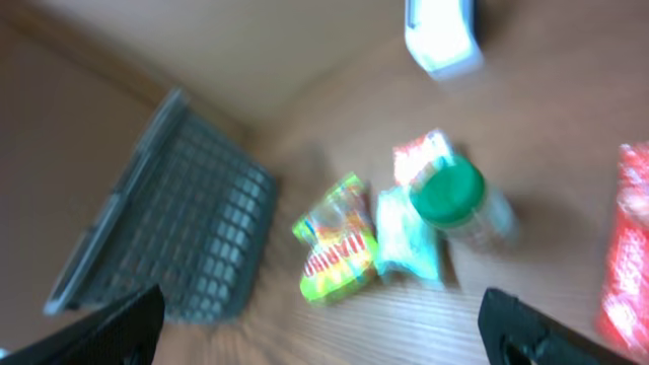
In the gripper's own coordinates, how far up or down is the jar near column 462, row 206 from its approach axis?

Down by 6.6cm.

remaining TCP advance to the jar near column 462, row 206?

17.8cm.

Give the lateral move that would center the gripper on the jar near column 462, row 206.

Right by 12.1cm.

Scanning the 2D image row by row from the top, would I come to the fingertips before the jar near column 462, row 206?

No.

